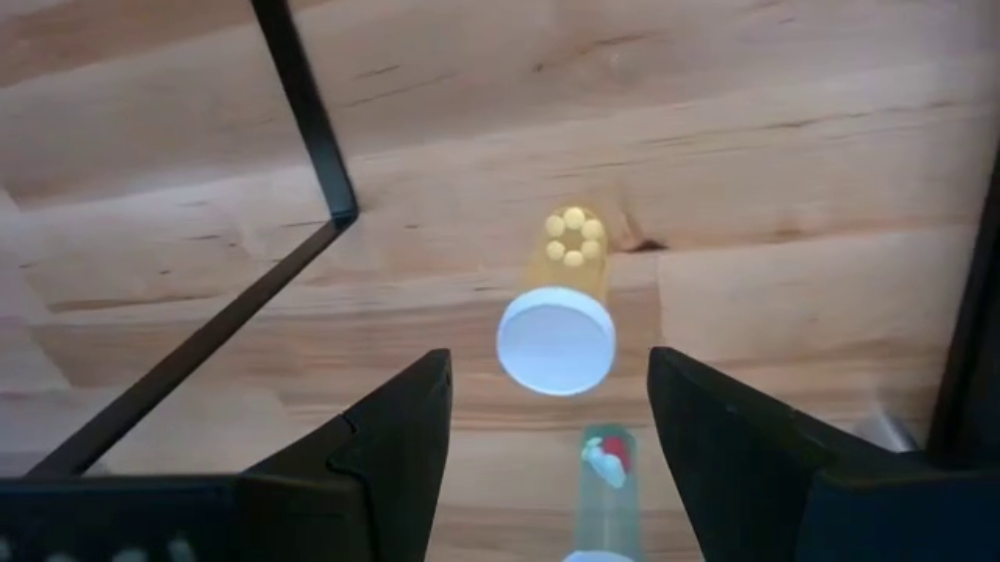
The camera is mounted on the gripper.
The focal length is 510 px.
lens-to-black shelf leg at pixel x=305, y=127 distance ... 17 centimetres
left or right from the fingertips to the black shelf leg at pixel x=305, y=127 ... left
